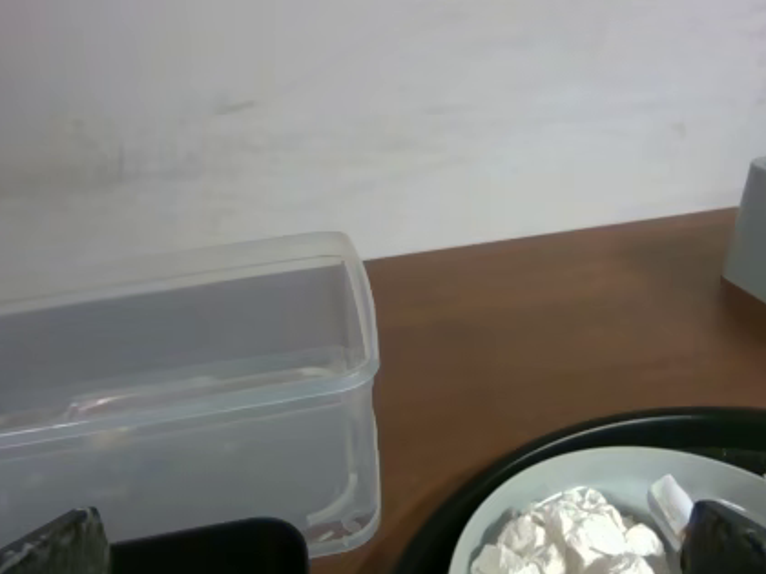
(1) fingertips to the tissue at 591,573 under 30 cm?
[A] Yes [B] No
Solution: A
(2) Using the camera on the wrist, should the hand be nudged up or down to point right at the plate at 475,543?
[A] up [B] down
Solution: B
(3) Lateral shift needed to align the end effector with the plate at 475,543?
[A] 3.6 cm to the right [B] 3.6 cm to the left
Solution: A
(4) From the tips of the fingers, how far forward along the approach axis is the plate at 475,543?
[A] 23.9 cm [B] 41.9 cm [C] 13.6 cm [D] 73.6 cm
Solution: C
